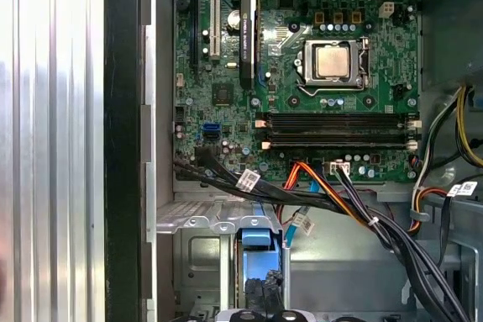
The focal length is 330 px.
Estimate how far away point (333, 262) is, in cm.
35.2
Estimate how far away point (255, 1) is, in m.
0.270
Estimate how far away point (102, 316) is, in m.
0.356
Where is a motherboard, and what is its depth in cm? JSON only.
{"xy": [296, 47], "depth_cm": 33.2}
